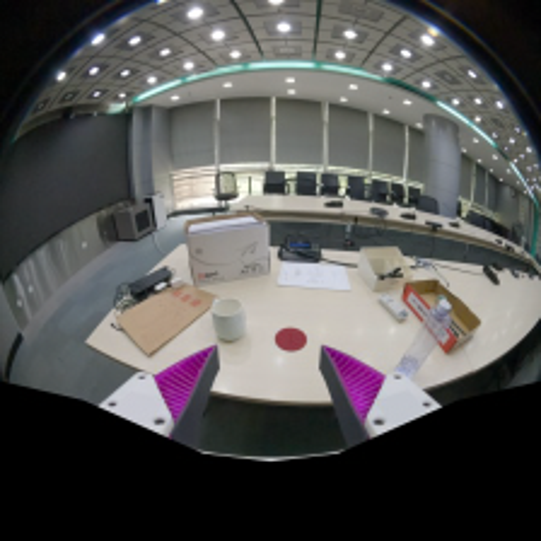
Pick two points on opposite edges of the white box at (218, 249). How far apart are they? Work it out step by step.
Actual size ≈ 29.5 cm
Opposite edges: (190, 253), (267, 243)
Size in pixels = √((267 - 190)² + (253 - 243)²) = 78 px
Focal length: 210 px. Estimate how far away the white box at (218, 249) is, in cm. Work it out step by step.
Distance = focal length · actual size / size in pixels = 210 · 29.5 / 78 = 79.4 cm
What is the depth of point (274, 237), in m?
3.096
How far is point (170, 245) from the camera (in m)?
3.407
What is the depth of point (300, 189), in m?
4.818
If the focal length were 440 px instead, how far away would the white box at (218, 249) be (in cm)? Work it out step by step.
Distance = focal length · actual size / size in pixels = 440 · 29.5 / 78 = 166.4 cm
